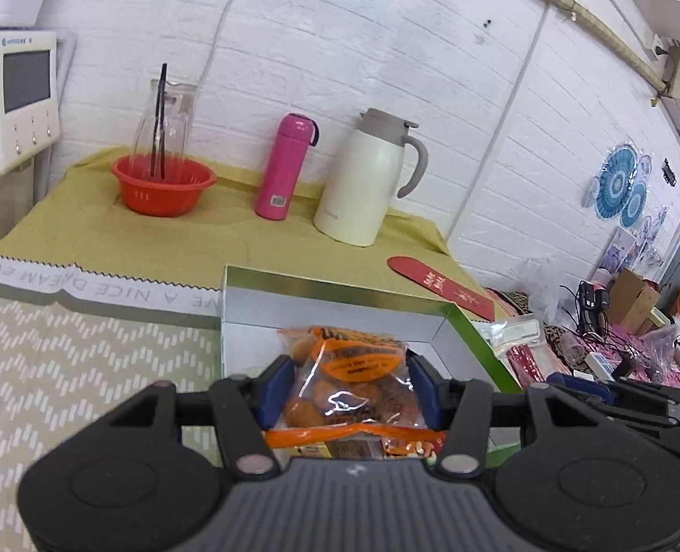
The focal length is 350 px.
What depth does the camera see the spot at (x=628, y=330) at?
It's 47.3 in away.
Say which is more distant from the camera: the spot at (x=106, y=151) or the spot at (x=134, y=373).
Farther: the spot at (x=106, y=151)
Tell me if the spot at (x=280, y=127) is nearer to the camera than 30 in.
Yes.
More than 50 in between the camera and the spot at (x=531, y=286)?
No.
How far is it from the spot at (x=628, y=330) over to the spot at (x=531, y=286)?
Roughly 30.2 in.
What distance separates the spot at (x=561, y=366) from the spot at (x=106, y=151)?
They're about 43.2 in apart.
